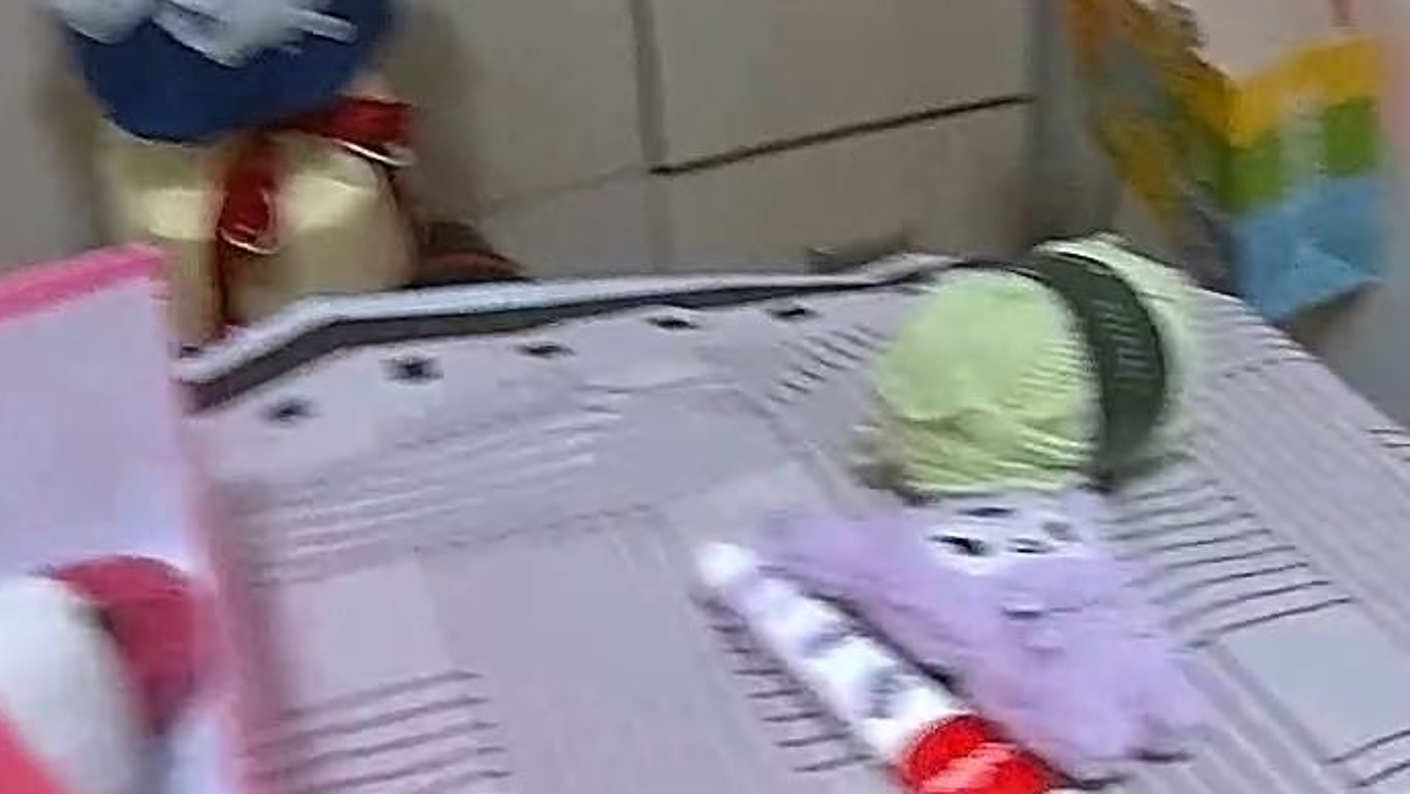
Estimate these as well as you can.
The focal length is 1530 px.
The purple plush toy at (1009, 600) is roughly 106 millimetres across.
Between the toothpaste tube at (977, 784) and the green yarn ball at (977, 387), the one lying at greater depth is the green yarn ball.
